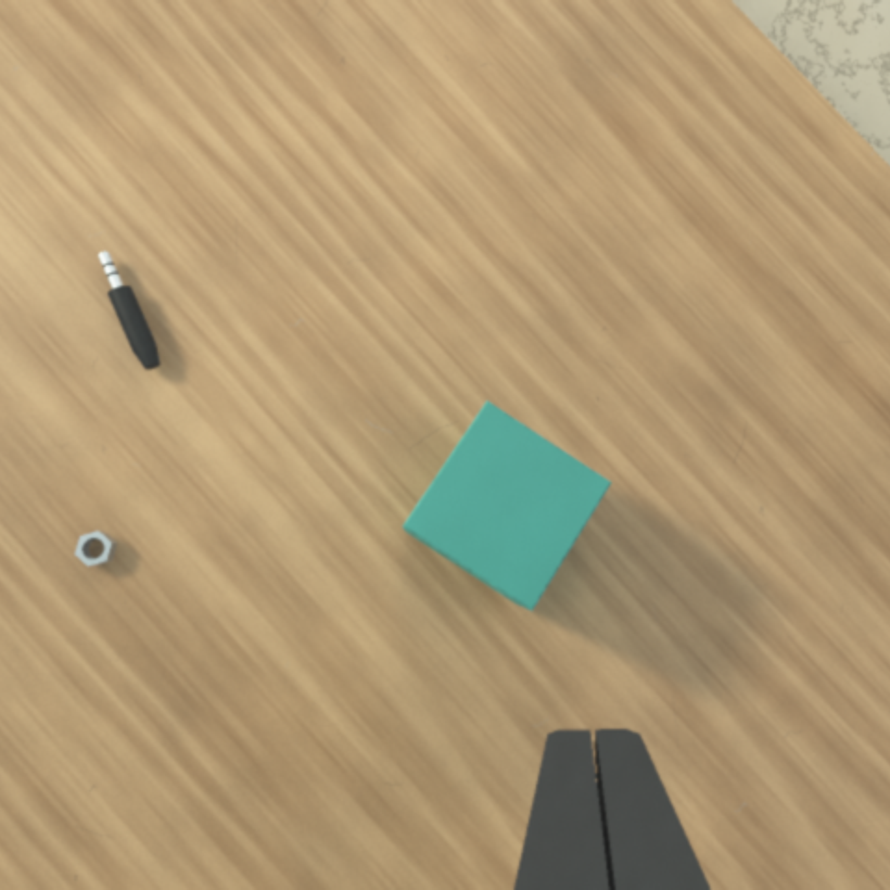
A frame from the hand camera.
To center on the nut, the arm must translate left.
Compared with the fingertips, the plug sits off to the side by 136 millimetres to the left.
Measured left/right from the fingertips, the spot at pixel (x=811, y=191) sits 99 millimetres to the right.
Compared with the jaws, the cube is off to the left.
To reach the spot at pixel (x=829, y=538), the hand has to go right.
